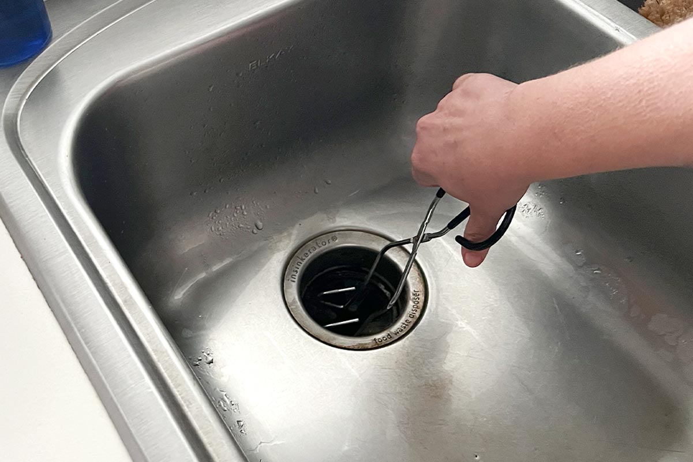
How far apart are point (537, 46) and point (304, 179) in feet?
0.89

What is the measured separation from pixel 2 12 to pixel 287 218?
1.06 ft

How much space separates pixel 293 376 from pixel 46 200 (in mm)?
266

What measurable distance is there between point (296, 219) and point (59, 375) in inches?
14.3

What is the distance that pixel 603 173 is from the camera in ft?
2.10

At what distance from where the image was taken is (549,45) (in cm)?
63

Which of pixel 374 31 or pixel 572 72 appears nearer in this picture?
pixel 572 72

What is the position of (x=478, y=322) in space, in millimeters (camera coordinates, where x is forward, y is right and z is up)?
(641, 129, -89)

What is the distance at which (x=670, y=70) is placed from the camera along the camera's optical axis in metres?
0.35

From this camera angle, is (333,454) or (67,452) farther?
(333,454)

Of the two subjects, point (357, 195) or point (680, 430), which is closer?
point (680, 430)

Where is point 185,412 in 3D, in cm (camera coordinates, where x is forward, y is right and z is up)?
(36, -9, -10)

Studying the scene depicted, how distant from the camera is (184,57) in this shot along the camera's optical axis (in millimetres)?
551

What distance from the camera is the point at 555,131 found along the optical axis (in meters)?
0.39

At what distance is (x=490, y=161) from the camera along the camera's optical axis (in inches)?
17.1

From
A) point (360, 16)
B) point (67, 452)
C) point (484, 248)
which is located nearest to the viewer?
point (67, 452)

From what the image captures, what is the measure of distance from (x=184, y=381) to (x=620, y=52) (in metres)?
0.31

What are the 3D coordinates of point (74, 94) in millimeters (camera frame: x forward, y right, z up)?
(514, -214, 108)

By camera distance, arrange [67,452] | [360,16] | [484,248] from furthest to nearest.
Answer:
[360,16], [484,248], [67,452]

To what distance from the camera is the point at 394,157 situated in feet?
2.43

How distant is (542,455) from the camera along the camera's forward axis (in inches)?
22.5

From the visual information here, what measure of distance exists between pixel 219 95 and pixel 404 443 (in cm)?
35

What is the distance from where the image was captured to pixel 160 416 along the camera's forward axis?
1.16 ft
